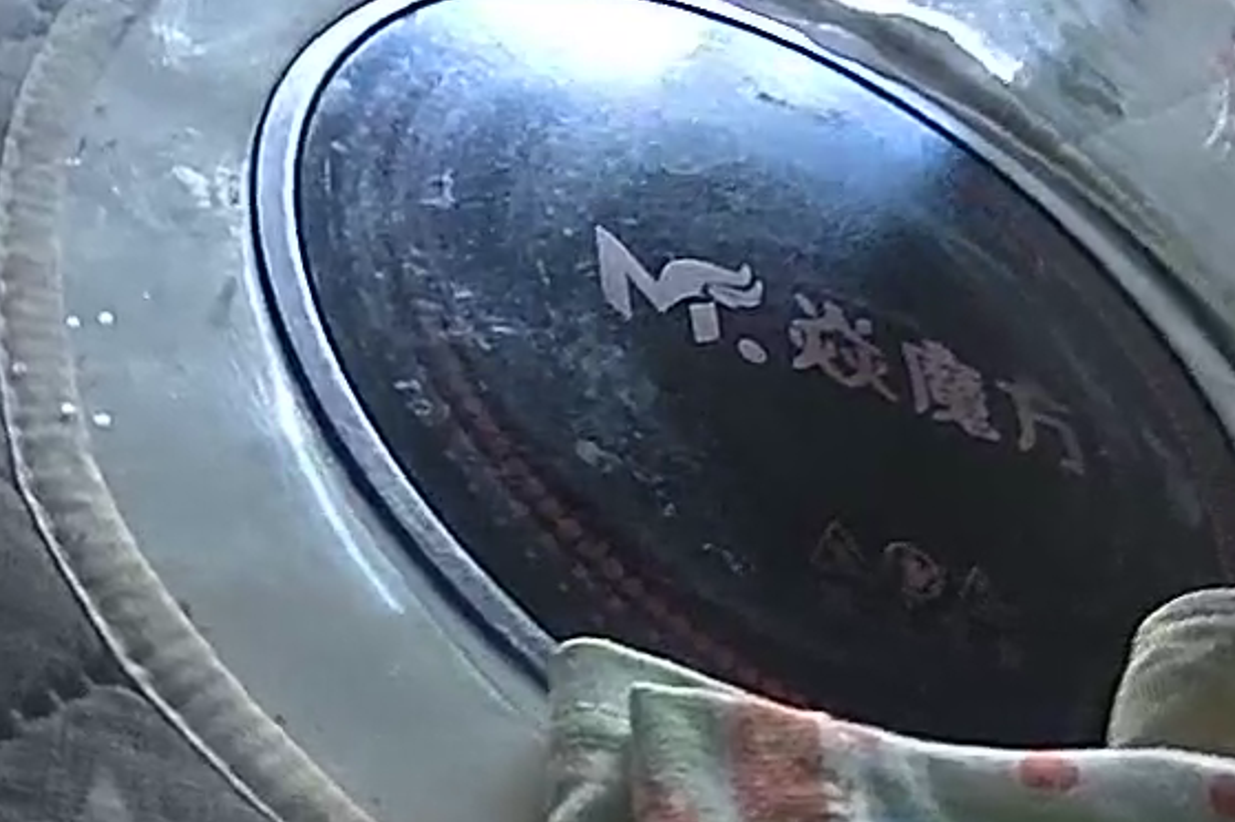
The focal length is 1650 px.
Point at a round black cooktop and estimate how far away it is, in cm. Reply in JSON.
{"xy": [697, 354], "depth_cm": 28.6}
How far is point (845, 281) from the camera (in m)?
0.323
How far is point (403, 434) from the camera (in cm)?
24.4
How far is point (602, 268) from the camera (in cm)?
29.1
